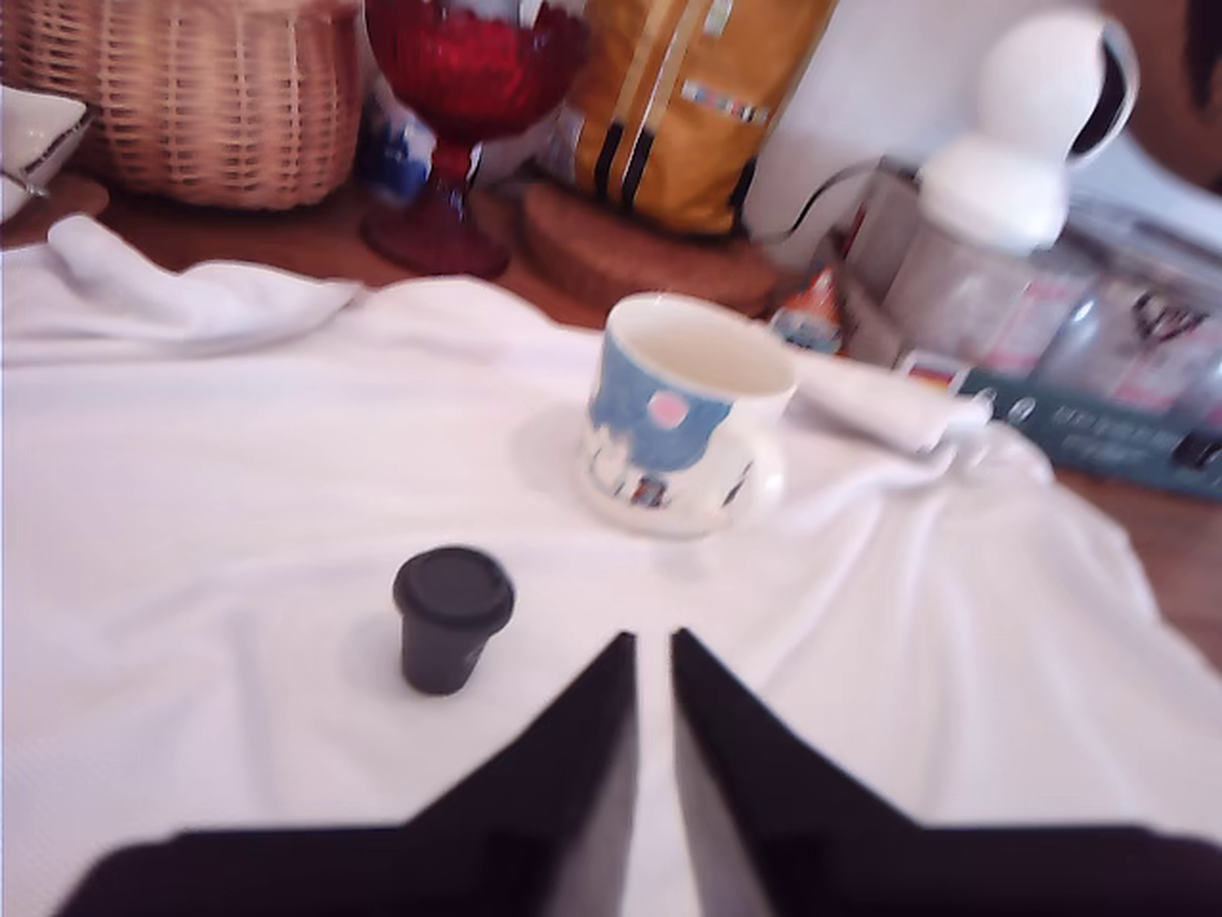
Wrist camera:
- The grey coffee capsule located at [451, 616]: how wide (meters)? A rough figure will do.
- It measures about 0.03 m.
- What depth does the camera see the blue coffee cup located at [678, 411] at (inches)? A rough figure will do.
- 13 in from the camera.
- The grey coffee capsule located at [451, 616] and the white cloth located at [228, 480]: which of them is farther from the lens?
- The white cloth, it's more distant.
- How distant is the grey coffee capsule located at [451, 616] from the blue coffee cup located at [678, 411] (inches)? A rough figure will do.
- Somewhere around 5 in.
